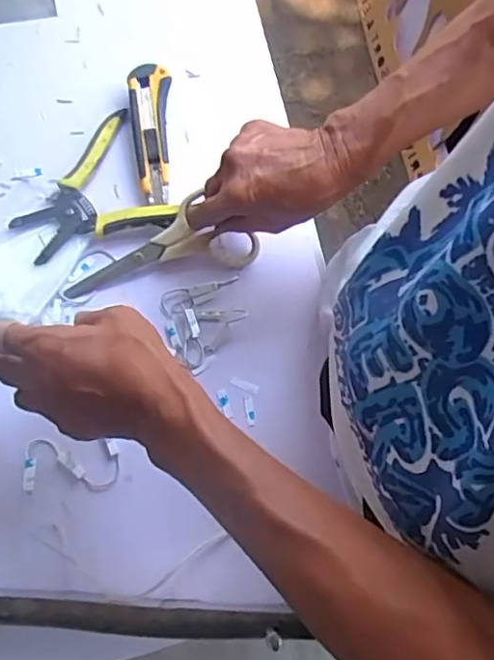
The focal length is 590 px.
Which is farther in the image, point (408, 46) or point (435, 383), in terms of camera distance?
point (408, 46)

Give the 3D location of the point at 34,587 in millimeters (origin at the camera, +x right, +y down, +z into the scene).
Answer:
(-160, 193, 455)

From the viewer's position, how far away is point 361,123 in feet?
1.387

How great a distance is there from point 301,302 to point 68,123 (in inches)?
11.80

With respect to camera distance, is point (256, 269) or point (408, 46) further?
point (408, 46)

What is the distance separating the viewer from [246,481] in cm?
31.1

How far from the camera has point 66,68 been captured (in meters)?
0.603

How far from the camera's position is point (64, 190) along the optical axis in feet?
1.783

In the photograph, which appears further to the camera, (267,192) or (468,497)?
(267,192)

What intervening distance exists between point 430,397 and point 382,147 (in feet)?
0.679

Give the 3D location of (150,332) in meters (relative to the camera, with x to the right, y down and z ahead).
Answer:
(-0.060, 0.001, 0.365)

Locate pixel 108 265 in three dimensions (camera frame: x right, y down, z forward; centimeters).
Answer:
(-12.4, -5.8, 52.9)

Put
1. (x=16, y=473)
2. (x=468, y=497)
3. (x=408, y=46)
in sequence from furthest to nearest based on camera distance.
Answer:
(x=408, y=46) → (x=16, y=473) → (x=468, y=497)

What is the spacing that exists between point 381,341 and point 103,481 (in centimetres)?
27.3

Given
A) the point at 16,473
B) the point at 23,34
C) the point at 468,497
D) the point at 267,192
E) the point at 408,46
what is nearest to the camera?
the point at 468,497

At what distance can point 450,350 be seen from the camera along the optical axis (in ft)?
0.913

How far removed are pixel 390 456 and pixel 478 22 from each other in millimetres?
297

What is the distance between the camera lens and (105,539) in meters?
0.467

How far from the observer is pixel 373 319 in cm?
33.0

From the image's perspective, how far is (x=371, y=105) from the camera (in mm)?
423

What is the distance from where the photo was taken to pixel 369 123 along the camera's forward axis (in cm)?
42.0

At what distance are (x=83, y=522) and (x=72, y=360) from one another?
0.586ft

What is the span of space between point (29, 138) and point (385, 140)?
0.356 m
